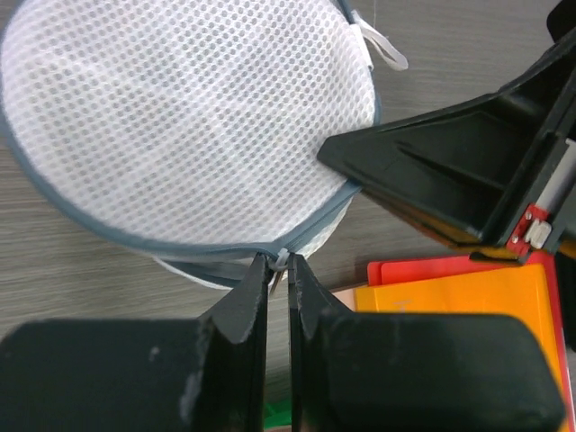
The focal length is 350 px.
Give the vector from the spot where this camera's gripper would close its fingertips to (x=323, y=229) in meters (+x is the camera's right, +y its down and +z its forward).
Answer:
(0.020, -0.012, 0.023)

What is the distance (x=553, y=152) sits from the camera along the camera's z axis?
13.3 cm

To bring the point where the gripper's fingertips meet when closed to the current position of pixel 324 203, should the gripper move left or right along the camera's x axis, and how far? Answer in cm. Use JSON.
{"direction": "right", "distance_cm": 2.0}

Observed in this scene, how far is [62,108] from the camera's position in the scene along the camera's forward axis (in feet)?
0.457

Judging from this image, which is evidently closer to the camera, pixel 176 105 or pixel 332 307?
pixel 332 307

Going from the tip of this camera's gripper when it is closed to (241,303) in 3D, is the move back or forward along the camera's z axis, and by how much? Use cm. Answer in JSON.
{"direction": "back", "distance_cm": 5.8}

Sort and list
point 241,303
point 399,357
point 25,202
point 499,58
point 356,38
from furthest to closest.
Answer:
point 499,58, point 25,202, point 356,38, point 241,303, point 399,357

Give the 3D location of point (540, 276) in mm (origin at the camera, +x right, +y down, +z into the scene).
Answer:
(271, 63, 376)

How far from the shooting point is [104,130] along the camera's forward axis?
0.476 feet

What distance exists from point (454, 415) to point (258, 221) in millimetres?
133

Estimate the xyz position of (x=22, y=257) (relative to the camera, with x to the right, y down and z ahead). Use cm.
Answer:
(-17.8, 2.7, 23.4)

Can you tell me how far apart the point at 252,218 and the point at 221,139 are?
3.8cm

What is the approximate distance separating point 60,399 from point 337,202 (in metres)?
0.145

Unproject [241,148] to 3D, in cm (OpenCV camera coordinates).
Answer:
(-2.1, -3.2, 16.1)

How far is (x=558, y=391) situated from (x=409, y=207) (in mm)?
129

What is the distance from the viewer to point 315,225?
162 mm

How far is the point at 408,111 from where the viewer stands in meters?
0.363

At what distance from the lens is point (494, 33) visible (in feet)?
1.384

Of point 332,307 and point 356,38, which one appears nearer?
point 332,307

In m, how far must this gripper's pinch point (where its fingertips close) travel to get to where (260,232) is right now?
0.017

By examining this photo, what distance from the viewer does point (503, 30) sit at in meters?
0.428

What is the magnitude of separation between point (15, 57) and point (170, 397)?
0.160 meters

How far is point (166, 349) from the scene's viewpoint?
32 mm

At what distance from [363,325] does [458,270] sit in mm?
338

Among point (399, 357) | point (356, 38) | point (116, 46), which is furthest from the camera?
point (356, 38)

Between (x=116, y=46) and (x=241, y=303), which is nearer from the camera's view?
(x=241, y=303)

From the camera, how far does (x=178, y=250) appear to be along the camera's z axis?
147 millimetres
